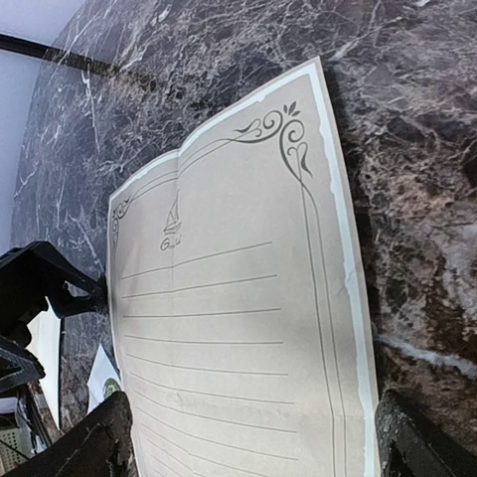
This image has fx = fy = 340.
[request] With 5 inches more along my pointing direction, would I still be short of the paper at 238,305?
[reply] no
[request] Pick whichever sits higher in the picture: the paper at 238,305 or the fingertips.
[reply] the paper at 238,305
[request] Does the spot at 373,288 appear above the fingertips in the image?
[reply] yes
